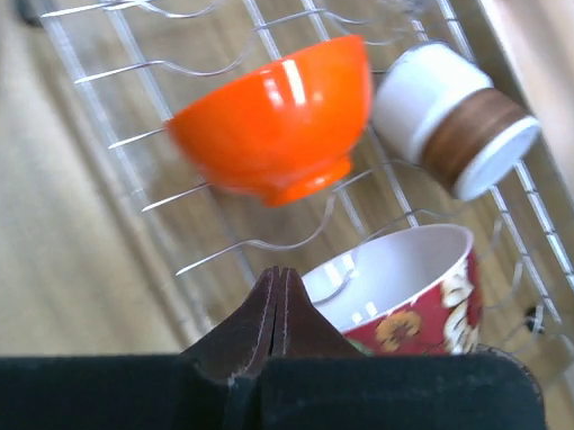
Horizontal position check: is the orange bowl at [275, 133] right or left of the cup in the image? Left
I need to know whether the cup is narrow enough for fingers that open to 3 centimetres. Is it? No
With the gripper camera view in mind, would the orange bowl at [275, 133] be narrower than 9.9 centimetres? Yes
